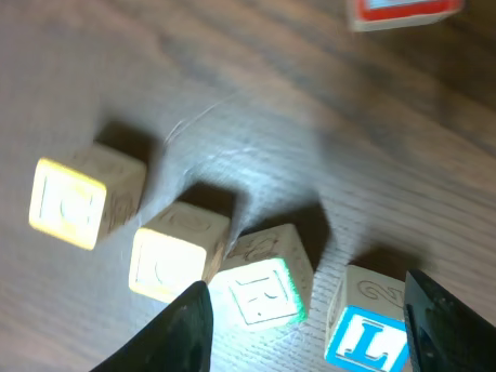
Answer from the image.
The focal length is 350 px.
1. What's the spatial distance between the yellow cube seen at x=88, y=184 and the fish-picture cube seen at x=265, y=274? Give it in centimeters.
Just about 7.6 centimeters.
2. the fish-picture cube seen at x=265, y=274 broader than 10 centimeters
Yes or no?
no
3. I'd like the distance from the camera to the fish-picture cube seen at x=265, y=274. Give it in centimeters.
That's 13.5 centimeters.
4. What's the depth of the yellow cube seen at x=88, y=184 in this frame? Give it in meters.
Somewhere near 0.133 meters.
